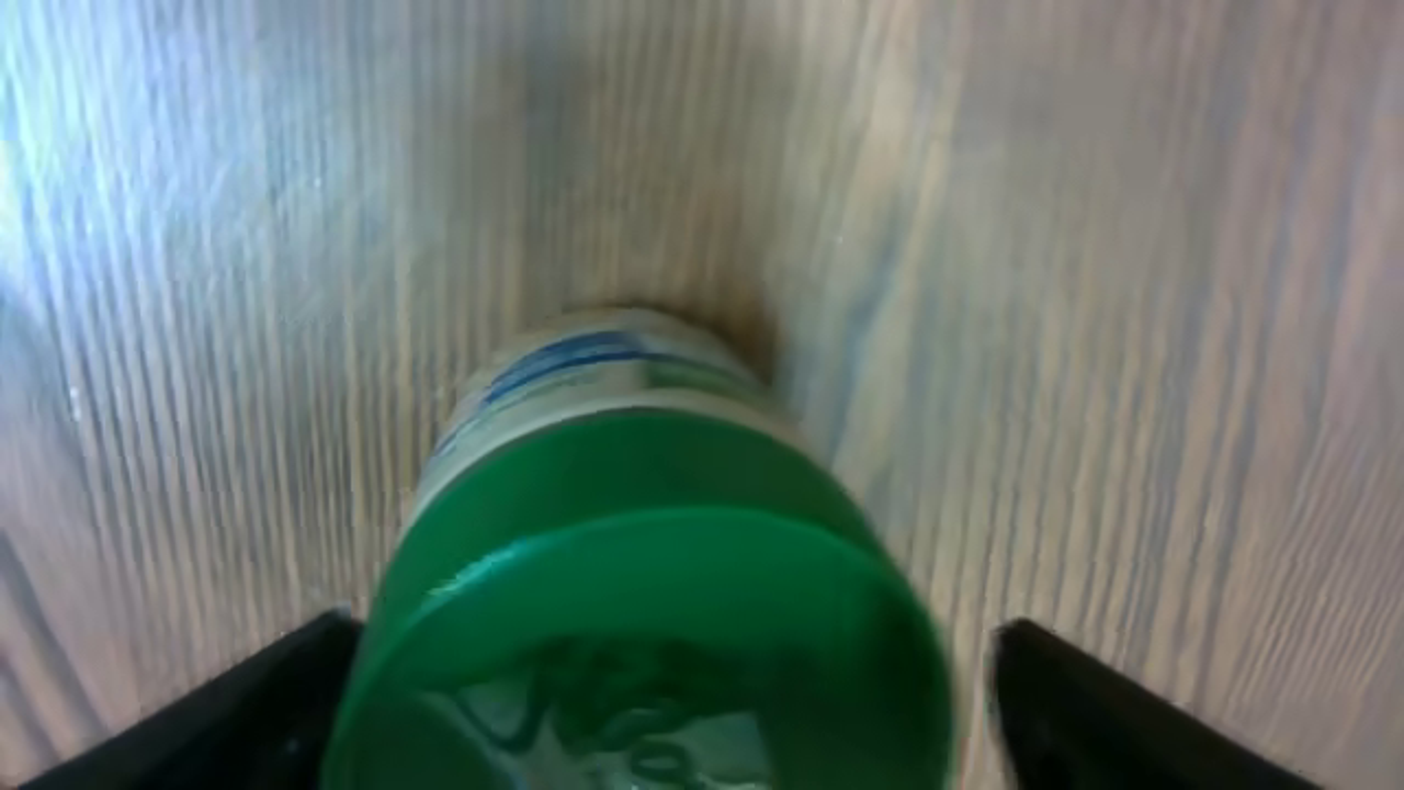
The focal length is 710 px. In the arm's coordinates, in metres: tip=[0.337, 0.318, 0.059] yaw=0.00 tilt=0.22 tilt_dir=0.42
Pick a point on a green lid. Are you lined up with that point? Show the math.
Green lid: pixel (648, 547)
Where the gripper would land: (694, 653)
Error right in the image ≈ -0.008 m
Error up in the image ≈ 0.028 m
Image right, in the arm's axes = (cos(yaw), sin(yaw)) = (cos(0.00), sin(0.00)) = (1.000, 0.000)
Image up, in the arm's axes = (-sin(yaw), cos(yaw)) = (0.000, 1.000)
Move = error right × image right + error up × image up = -0.008 × (1.000, 0.000) + 0.028 × (0.000, 1.000) = (-0.008, 0.028) m
Target = tip + move = (0.337, 0.318) + (-0.008, 0.028) = (0.329, 0.346) m
Distance to move = √((-0.008)² + 0.028²) = 0.029 m
Lined up (within 0.02 m)? 0.029 ≥ 0.02, so no
